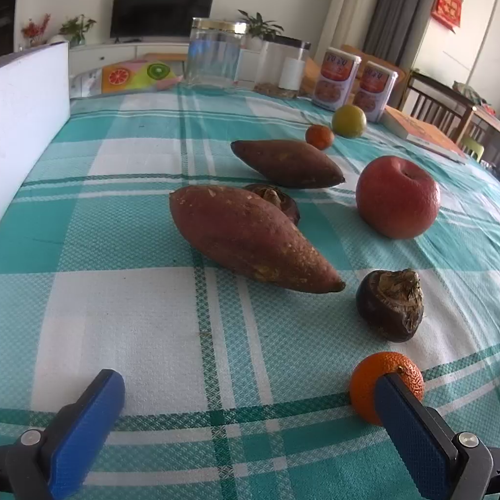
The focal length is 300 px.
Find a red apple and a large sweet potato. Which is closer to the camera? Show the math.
Red apple: at (397, 198), depth: about 18.2 cm
Large sweet potato: at (230, 224), depth: about 13.7 cm
Compare the depths: 13.7 < 18.2
Closer to the camera: large sweet potato
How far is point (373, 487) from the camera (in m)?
0.099
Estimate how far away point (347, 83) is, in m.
0.413
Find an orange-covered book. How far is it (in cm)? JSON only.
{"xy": [403, 125], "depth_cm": 45.4}
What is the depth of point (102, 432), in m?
0.084
